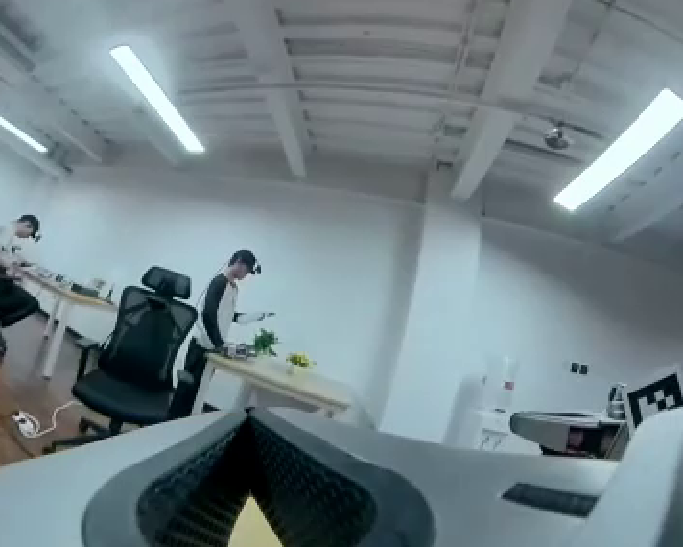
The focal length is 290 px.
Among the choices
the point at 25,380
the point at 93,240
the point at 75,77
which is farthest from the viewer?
the point at 93,240

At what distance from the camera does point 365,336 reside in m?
2.58

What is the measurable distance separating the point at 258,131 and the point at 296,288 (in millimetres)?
1636

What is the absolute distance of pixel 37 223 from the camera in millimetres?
1519

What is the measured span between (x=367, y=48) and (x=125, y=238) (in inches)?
123.46

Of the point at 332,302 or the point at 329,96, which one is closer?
the point at 329,96

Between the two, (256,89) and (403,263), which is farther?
(403,263)

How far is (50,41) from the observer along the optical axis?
127.6cm

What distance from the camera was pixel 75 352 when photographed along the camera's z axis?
2.10 metres

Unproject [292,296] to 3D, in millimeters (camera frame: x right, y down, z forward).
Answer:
(-438, 214, 2640)

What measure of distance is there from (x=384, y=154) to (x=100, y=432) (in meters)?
3.12

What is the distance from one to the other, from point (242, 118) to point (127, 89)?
3.768ft

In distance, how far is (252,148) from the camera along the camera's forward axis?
296.8 centimetres

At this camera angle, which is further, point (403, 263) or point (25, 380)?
point (403, 263)

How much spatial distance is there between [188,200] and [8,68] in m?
2.38

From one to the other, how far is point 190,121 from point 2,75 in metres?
2.13

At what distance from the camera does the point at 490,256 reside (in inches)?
107.53

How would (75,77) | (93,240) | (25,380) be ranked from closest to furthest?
(25,380) < (75,77) < (93,240)

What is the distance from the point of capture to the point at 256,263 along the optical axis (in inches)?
80.72

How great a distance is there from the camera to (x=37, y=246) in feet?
8.87

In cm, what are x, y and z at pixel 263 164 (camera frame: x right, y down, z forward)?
(-79.2, -118.5, 291.8)

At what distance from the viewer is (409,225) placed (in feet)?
9.16

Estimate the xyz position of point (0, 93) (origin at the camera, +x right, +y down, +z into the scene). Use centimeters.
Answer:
(-396.3, -229.2, 155.3)
